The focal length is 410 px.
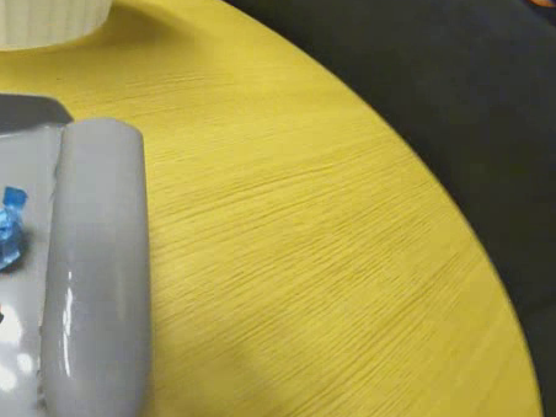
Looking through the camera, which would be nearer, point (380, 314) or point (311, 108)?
point (380, 314)

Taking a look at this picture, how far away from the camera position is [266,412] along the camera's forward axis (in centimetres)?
17.5

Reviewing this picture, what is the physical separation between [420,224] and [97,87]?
269 millimetres

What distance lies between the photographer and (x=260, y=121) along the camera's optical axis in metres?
0.31

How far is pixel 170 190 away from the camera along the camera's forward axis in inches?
8.96

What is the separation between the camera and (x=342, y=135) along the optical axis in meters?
0.35

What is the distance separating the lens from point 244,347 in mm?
190

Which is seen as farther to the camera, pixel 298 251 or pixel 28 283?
pixel 298 251

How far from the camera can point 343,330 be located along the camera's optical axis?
0.743 ft

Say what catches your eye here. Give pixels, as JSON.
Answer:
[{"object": "broom", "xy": [96, 279]}]

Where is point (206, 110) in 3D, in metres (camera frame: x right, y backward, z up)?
(-0.045, -0.291, 0.082)

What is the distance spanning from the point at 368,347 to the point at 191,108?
21.0 centimetres

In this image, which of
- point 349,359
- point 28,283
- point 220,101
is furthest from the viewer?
point 220,101

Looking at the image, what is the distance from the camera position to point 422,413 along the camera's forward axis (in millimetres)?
226

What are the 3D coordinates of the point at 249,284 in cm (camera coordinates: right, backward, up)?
(-1.5, -21.2, -4.5)

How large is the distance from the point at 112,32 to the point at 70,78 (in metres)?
0.10

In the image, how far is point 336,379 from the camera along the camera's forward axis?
20.5cm

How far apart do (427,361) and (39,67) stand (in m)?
0.35
